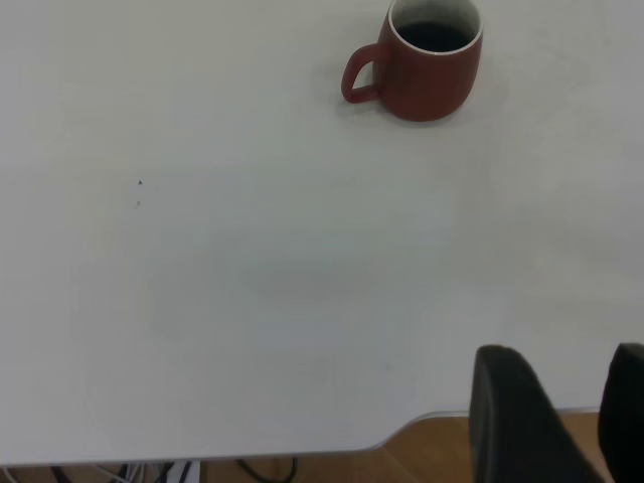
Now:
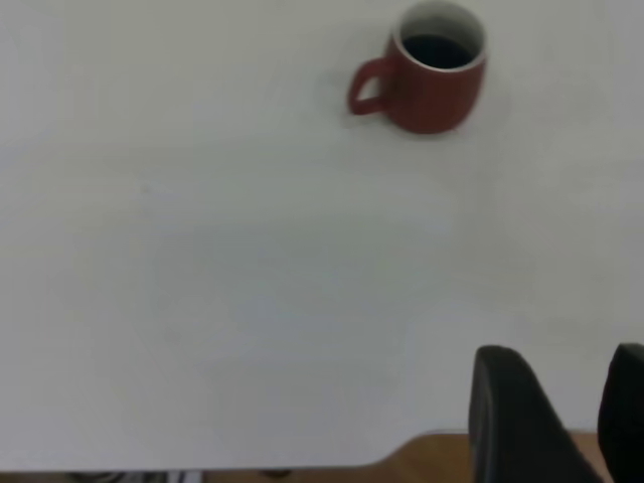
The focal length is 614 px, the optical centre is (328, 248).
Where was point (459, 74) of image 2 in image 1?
[454, 57]
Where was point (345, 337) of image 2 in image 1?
[343, 322]
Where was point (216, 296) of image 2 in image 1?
[213, 283]
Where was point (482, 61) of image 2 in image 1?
[477, 42]
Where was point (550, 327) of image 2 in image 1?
[550, 310]
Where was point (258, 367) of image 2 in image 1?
[255, 353]
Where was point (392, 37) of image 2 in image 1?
[388, 22]
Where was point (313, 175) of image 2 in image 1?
[309, 163]
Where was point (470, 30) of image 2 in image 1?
[465, 14]
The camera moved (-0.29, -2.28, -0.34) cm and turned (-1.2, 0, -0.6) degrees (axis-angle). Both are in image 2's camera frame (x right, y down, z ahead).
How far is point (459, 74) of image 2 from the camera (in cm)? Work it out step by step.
Match in image 1: (454, 57)
Lens distortion: small
Without the rotation = (454, 57) rotated by (1.2, 0, 0.6) degrees = (457, 44)
Shift in y = 44 - 74 = -30 px
Pixels from centre = 44 - 248 = -204 px
Depth = (focal length · move down - pixels from centre · move ahead) / shift = (614 · (-2.28) - (-204) · (-0.34)) / (-30) = (-1399.92 - 69.36) / (-30) = -1469.28 / (-30) = 49.0 cm
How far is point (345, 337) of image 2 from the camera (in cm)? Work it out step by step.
Match in image 1: (343, 322)
Lens distortion: small
Without the rotation = (343, 322) rotated by (1.2, 0, 0.6) degrees = (342, 309)
Shift in y = 309 - 337 = -28 px
Pixels from centre = 309 - 248 = 61 px
Depth = (focal length · move down - pixels from centre · move ahead) / shift = (614 · (-2.28) - 61 · (-0.34)) / (-28) = (-1399.92 - (-20.74)) / (-28) = -1379.18 / (-28) = 49.3 cm
